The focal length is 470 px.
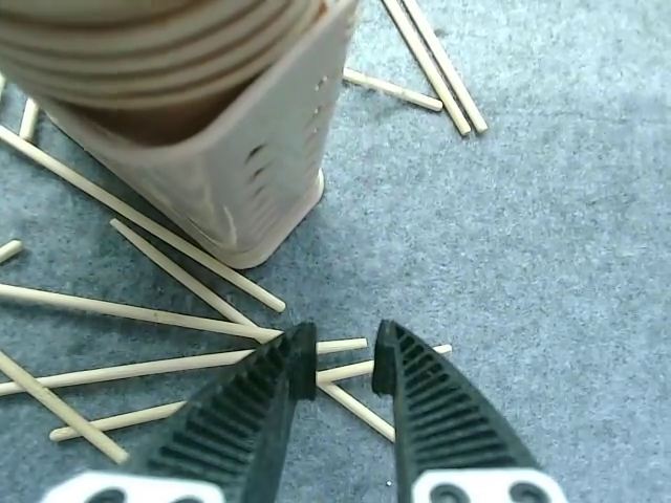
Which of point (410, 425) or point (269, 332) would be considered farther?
point (269, 332)

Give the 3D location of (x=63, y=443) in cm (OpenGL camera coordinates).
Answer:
(-13.1, -8.8, -21.9)

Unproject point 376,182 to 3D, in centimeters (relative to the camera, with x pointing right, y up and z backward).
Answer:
(1.6, 3.8, -25.7)

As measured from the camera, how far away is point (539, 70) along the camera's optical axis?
0.926 feet

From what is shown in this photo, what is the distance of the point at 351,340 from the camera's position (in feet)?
0.772

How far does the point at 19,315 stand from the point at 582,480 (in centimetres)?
29.1

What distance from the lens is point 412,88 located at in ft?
0.886

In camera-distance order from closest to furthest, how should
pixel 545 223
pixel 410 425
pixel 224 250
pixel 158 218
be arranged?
pixel 410 425, pixel 224 250, pixel 158 218, pixel 545 223

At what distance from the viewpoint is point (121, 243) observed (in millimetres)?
236

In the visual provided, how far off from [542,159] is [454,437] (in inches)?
8.80

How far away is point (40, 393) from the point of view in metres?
0.213

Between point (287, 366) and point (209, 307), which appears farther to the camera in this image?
point (209, 307)

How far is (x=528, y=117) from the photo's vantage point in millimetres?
276

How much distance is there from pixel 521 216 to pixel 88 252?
0.746 feet

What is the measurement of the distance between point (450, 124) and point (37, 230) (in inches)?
8.74

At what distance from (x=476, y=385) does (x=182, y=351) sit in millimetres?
150

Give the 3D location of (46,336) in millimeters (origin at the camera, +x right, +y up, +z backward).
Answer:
(-142, -40, -225)

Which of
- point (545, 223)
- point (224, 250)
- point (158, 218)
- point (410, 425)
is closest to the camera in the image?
point (410, 425)

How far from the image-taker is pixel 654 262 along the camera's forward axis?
271 mm

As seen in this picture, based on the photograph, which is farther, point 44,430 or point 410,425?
point 44,430

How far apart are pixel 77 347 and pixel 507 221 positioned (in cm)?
23.0

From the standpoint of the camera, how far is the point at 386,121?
0.867 ft

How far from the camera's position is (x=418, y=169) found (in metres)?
0.262
